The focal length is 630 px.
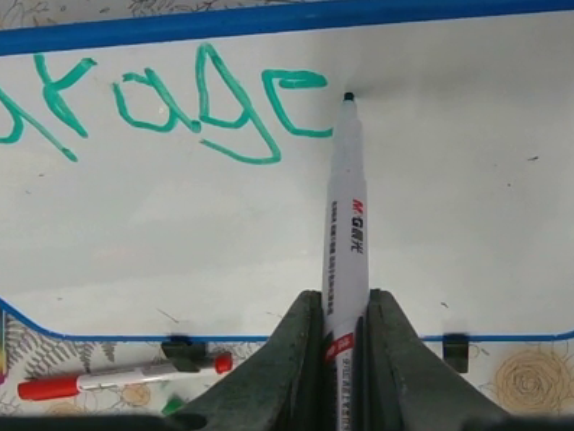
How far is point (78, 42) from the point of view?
0.583 feet

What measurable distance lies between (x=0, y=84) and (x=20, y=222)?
0.272ft

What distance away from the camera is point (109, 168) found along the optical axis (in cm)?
22.6

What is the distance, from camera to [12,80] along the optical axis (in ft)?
0.640

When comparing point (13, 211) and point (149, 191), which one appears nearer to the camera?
point (149, 191)

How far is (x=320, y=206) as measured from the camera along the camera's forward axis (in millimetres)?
227

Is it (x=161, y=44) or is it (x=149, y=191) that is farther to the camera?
(x=149, y=191)

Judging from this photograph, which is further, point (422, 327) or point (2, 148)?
point (422, 327)

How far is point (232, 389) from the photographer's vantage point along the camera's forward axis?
0.089 metres

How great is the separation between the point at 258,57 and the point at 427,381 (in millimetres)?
109

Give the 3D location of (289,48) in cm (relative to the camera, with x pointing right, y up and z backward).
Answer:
(0.1, 4.4, -16.6)

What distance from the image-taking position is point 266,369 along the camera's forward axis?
96 mm

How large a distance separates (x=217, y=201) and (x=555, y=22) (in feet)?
0.434

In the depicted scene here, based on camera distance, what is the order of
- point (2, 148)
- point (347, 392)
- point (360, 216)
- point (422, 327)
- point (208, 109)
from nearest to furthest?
point (347, 392), point (360, 216), point (208, 109), point (2, 148), point (422, 327)

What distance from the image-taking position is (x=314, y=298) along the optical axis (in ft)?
0.443

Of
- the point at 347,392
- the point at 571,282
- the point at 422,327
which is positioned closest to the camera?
the point at 347,392

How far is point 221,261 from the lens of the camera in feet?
0.897

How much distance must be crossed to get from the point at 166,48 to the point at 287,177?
0.062 metres

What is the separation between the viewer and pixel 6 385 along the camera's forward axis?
16.58 inches

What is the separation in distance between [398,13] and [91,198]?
14.3cm

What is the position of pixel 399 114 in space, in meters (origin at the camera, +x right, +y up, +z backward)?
(0.033, 0.029, -0.182)

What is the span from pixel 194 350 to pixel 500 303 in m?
0.177

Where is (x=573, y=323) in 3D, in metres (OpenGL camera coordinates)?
(0.135, -0.051, -0.283)
